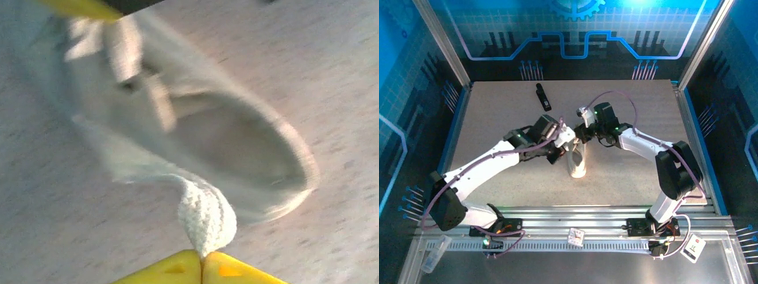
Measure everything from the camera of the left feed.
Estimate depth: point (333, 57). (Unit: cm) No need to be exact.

about 27 cm

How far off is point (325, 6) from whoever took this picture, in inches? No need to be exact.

about 11 in

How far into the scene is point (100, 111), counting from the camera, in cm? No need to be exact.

about 21 cm

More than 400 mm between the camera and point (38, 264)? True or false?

false

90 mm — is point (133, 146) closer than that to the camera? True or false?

false

